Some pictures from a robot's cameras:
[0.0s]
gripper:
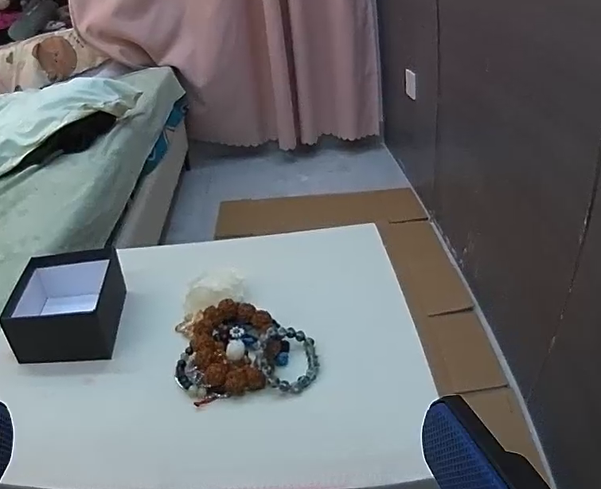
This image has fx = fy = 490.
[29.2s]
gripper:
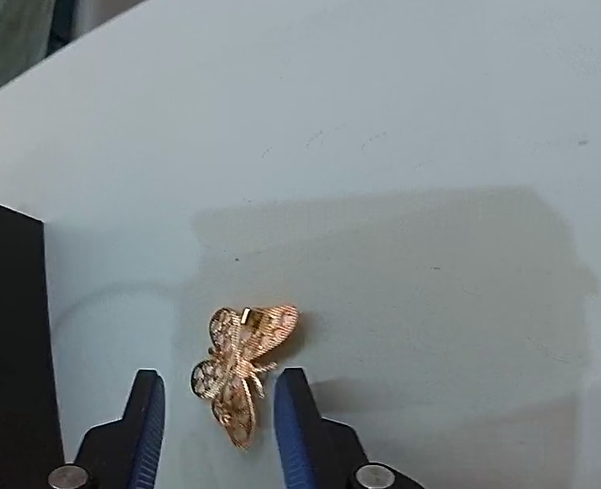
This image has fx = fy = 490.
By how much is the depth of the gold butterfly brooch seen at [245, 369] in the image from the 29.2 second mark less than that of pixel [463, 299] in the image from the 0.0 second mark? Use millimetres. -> 1018 mm
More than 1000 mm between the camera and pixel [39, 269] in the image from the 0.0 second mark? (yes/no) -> No
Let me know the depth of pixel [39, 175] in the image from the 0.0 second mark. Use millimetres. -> 885 mm
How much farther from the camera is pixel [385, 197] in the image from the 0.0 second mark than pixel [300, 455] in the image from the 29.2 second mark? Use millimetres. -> 1545 mm
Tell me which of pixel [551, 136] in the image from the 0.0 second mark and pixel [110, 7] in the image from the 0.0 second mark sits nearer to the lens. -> Pixel [551, 136] in the image from the 0.0 second mark
